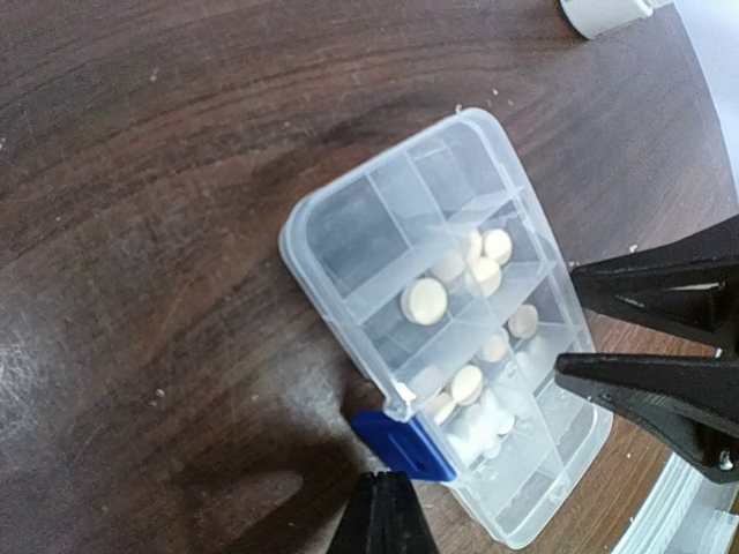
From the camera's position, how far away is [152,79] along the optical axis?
0.073 meters

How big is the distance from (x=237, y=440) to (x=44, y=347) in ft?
0.167

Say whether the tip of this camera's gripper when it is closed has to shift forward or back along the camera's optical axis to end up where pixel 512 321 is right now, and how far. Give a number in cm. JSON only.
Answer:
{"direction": "forward", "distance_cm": 2.0}

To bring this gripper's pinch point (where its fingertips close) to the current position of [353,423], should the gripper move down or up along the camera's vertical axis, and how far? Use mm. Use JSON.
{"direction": "up", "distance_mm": 18}

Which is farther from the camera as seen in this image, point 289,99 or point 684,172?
point 684,172

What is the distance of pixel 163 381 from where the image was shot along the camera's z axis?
0.077 metres

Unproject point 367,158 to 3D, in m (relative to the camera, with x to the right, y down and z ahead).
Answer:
(-0.003, -0.035, 0.101)

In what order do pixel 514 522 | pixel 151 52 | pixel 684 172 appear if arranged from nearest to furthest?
pixel 151 52, pixel 514 522, pixel 684 172

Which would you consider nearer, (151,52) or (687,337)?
(151,52)

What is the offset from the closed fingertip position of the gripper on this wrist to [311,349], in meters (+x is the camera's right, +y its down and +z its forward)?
(-0.018, -0.038, 0.001)

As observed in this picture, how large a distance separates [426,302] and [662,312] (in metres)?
0.085

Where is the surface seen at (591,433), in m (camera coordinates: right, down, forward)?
(0.078, 0.054, 0.123)

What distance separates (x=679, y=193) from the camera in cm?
21.3

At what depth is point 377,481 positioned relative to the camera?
0.275 feet

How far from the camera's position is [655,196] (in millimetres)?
189

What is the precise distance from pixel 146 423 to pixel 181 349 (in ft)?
0.065

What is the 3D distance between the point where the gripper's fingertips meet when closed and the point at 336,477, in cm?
1.4

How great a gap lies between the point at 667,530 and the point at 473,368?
33.5 centimetres

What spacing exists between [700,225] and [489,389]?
0.272 metres

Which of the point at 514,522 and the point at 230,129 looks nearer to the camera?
the point at 230,129

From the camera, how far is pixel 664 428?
9.2 cm

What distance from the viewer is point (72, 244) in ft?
0.219

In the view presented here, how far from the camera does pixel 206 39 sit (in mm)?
78

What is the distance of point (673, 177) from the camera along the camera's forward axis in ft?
0.685

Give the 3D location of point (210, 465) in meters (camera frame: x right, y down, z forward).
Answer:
(-0.041, 0.043, 0.081)

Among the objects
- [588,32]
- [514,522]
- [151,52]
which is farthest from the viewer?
[588,32]

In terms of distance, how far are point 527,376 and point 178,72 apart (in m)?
0.132
